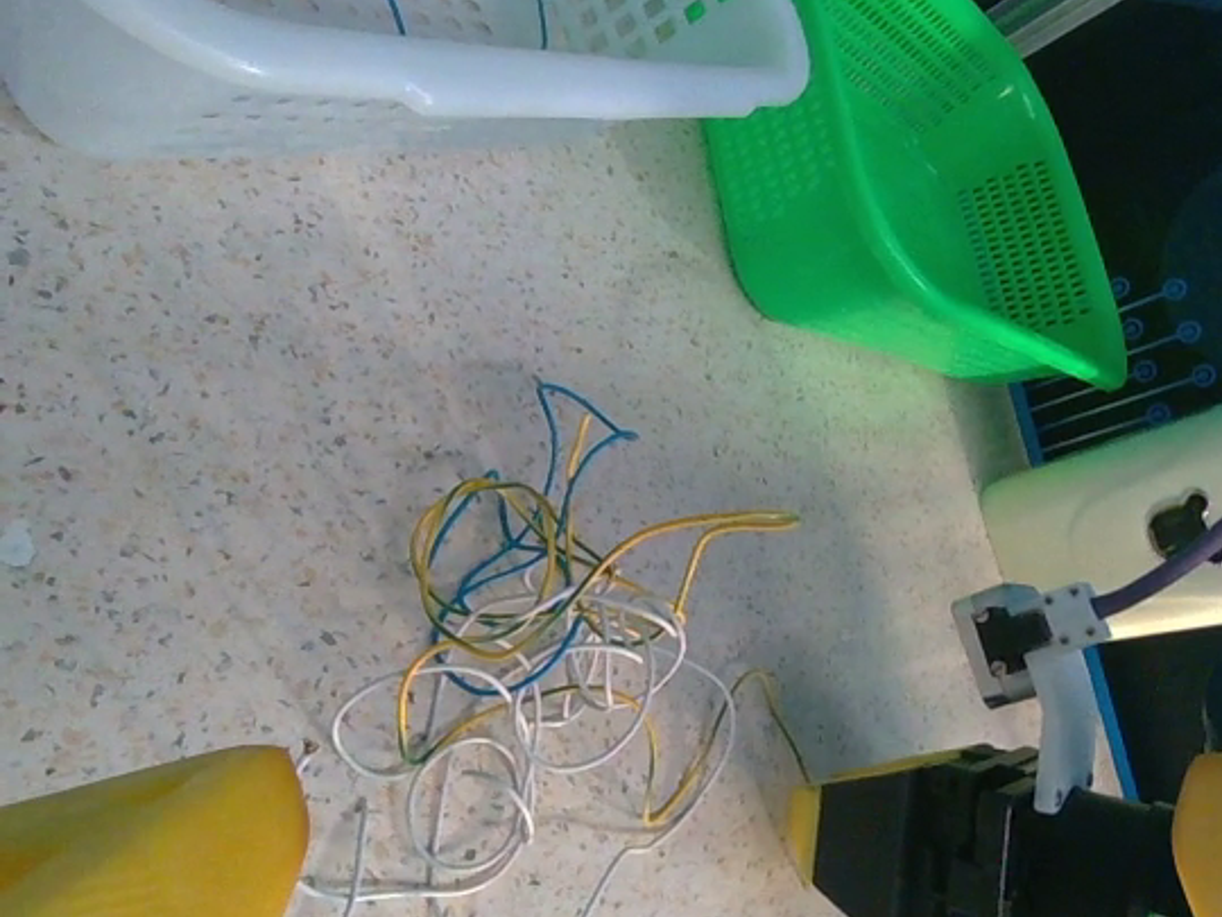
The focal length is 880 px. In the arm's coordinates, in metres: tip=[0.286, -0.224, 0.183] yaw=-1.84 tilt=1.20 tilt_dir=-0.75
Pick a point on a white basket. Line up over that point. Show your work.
White basket: at (453, 82)
Where the gripper would land: (140, 871)
Offset right in the picture: about -0.020 m (as if seen from straight overhead; perspective puts the point's pixel right of the landing spot)
Offset up in the picture: about 0.148 m
Picture right, in the arm's axes = (cos(yaw), sin(yaw)) = (cos(-1.84), sin(-1.84)) = (-0.266, -0.964)
Picture up, in the arm's axes = (-sin(yaw), cos(yaw)) = (0.964, -0.266)
Move = offset right * picture right + offset up * picture up = -0.020 * (-0.266, -0.964) + 0.148 * (0.964, -0.266) = (0.148, -0.020) m
New position = tip + move = (0.286, -0.224) + (0.148, -0.020) = (0.434, -0.244) m
Distance to move = sqrt(0.148^2 + (-0.020)^2) = 0.149 m
Lined up to begin with (within 0.02 m)? 0.149 >= 0.02, so no
